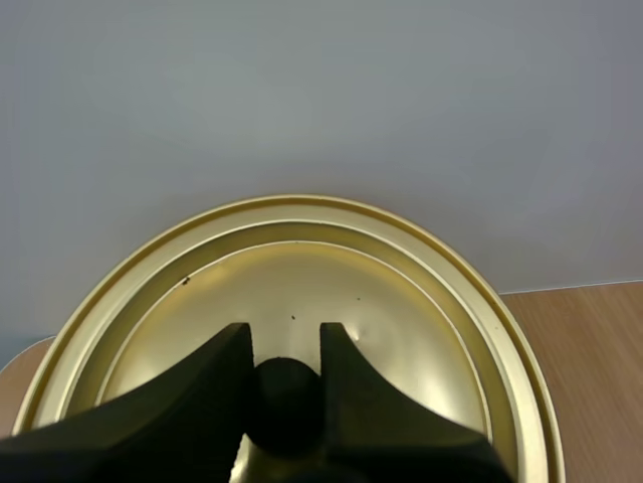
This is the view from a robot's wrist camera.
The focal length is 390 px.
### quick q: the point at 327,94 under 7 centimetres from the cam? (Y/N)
N

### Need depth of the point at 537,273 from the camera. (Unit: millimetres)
301

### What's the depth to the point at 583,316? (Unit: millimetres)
280

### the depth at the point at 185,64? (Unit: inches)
5.6

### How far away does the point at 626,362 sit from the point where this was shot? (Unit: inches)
10.2

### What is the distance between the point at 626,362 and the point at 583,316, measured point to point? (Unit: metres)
0.037

